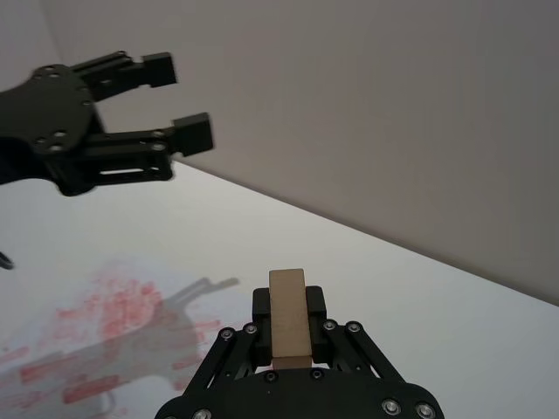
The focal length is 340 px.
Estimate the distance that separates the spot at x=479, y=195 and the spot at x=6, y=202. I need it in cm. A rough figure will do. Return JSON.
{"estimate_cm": 62}

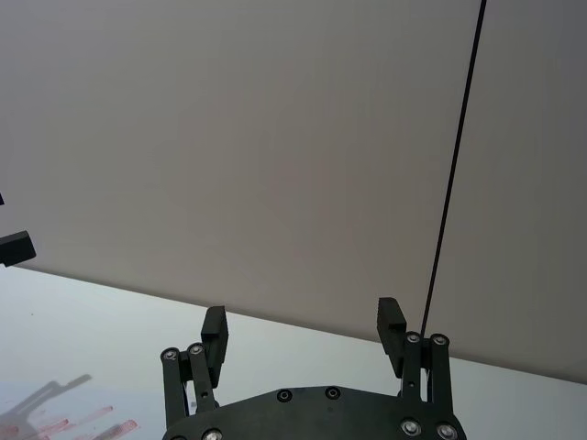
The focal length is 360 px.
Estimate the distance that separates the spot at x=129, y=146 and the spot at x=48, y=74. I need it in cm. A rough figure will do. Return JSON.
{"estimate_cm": 15}

